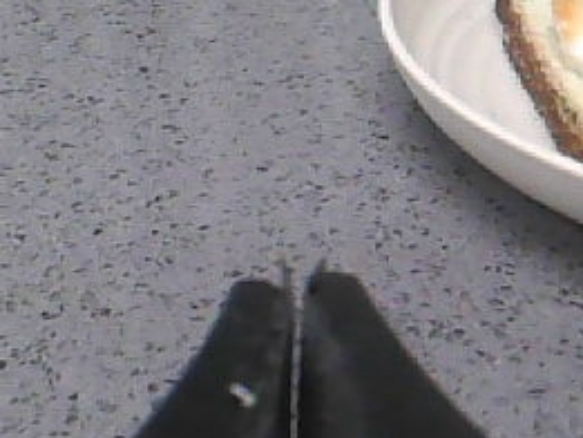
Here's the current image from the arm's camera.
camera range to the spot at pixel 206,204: 0.252 m
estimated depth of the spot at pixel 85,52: 0.319 m
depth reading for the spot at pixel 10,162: 0.269 m
